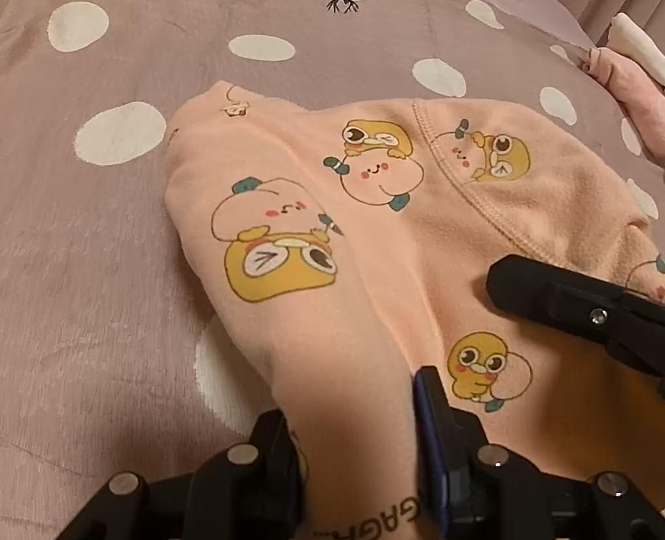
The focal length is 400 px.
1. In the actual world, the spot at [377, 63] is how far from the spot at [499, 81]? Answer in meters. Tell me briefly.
Best guess: 0.174 m.
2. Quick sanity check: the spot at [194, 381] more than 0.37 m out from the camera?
No
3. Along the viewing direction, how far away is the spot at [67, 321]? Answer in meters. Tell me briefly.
The camera is 0.155 m from the spot at [67, 321].
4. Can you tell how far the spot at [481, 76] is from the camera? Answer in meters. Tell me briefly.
It's 0.437 m away.
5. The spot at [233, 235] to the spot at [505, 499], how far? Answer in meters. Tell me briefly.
About 0.095 m, straight-line.
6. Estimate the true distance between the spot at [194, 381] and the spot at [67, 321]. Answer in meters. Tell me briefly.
Straight line: 0.068 m.
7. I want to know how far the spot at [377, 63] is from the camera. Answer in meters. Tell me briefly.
I'd estimate 0.398 m.
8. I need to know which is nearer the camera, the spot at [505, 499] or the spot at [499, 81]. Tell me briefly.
The spot at [505, 499] sits closer.
